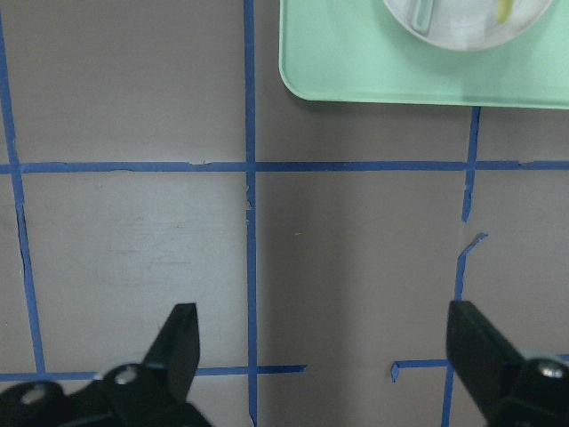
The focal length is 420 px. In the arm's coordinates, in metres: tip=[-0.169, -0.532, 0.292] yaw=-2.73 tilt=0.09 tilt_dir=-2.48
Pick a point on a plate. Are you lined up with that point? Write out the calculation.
Plate: pixel (449, 24)
Where the gripper would land: (285, 199)
Gap right in the picture ≈ 0.166 m
Gap up in the picture ≈ 0.172 m
Picture right, in the arm's axes = (cos(yaw), sin(yaw)) = (cos(-2.73), sin(-2.73)) = (-0.916, -0.400)
Picture up, in the arm's axes = (-sin(yaw), cos(yaw)) = (0.400, -0.916)
Move = gap right × picture right + gap up × picture up = 0.166 × (-0.916, -0.400) + 0.172 × (0.400, -0.916) = (-0.083, -0.224) m
New position = tip + move = (-0.169, -0.532) + (-0.083, -0.224) = (-0.252, -0.756) m
Length of the move = √((-0.083)² + (-0.224)²) = 0.239 m
Lined up (within 0.02 m)? 0.239 ≥ 0.02, so no
